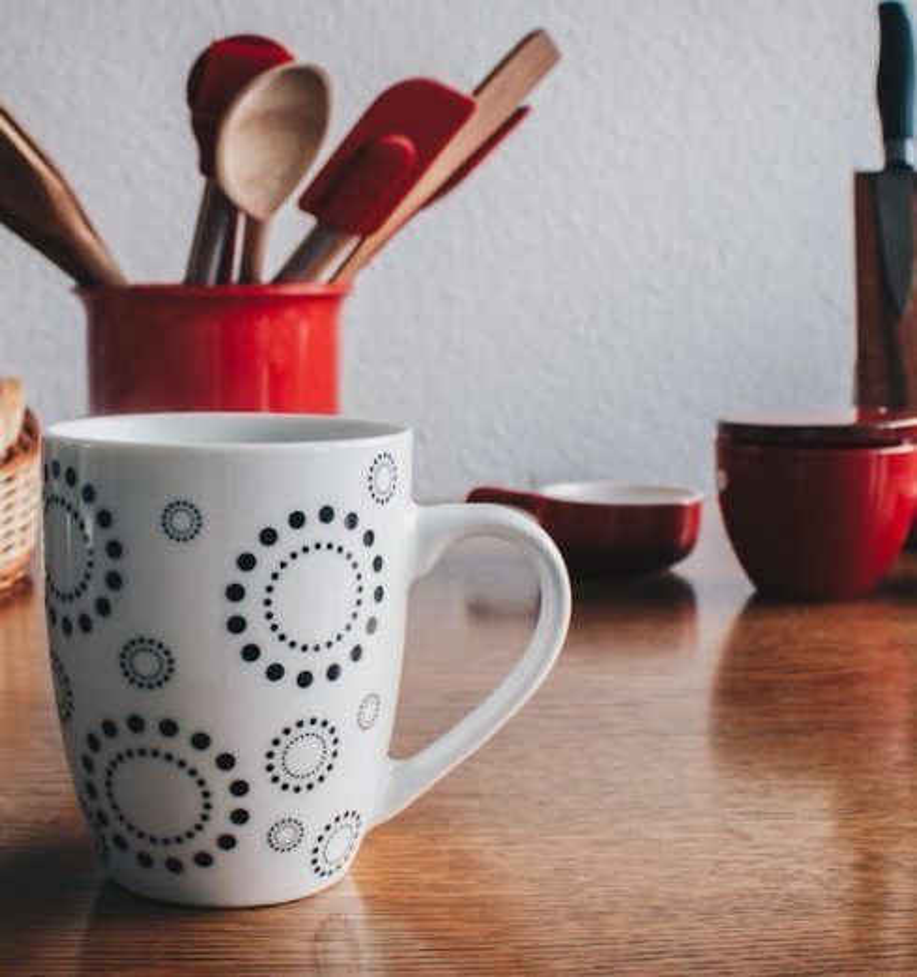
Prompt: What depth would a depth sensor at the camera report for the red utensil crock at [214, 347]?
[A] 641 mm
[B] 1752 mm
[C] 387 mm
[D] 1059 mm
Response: D

